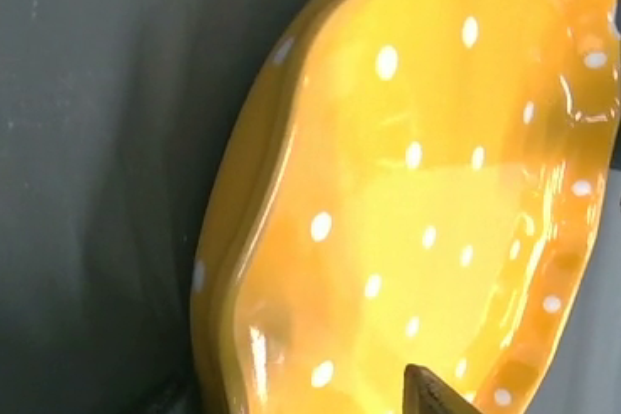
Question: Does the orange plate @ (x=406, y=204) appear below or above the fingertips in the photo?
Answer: In the photo, the orange plate @ (x=406, y=204) is above the fingertips.

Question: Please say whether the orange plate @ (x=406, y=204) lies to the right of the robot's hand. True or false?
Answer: true

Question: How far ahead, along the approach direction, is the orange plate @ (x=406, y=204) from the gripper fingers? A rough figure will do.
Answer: 2 inches more.

